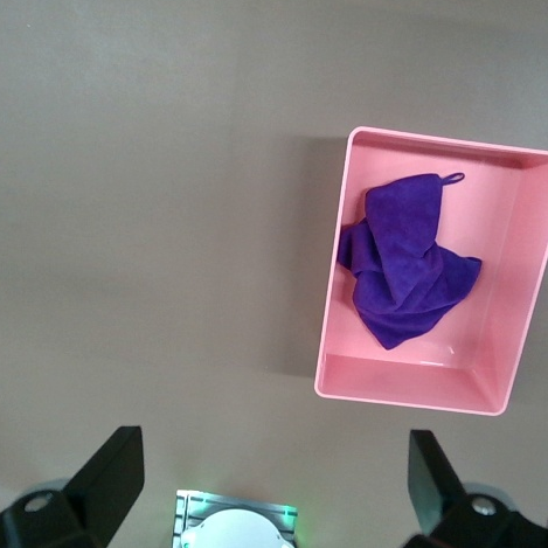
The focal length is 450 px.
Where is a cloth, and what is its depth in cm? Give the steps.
Position in the image: (413, 278)
Endpoints: (389, 184), (437, 322)
Size in pixels = sqrt((437 - 389)**2 + (322 - 184)**2) = 146 px
Physical size ~ 19.7 cm
Depth = focal length * physical size / size in pixels = 450 * 19.7 / 146 = 60.7 cm
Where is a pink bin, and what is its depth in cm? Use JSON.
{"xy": [500, 214], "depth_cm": 58.8}
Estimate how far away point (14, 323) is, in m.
0.641
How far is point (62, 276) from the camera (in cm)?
61.8
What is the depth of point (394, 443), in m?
0.693
